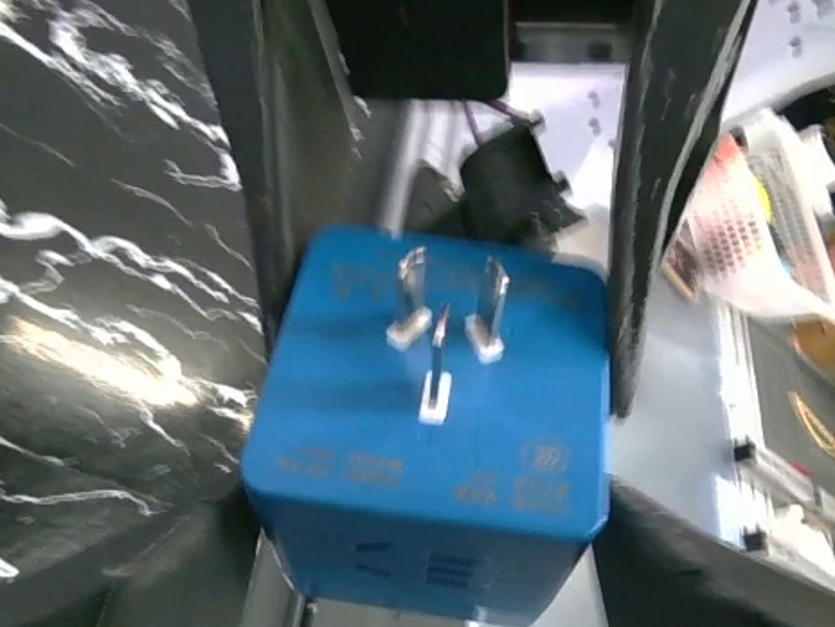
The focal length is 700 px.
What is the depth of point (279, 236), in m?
0.13
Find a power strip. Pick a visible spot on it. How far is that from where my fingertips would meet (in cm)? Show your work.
Where the fingertips would meet: at (423, 487), depth ≈ 14.9 cm
Power strip: at (423, 460), depth ≈ 11.6 cm
Ahead = object depth − fingertip depth = 11.6 − 14.9 = -3.3 cm
Right of the fingertips ≈ 0.0 cm
Down from the fingertips ≈ -0.9 cm
Total distance = √(ahead² + right² + down²) = √((-3.3)² + 0.0² + (-0.9)²) = 3.4 cm
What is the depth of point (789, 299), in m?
0.90
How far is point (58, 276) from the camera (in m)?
0.38
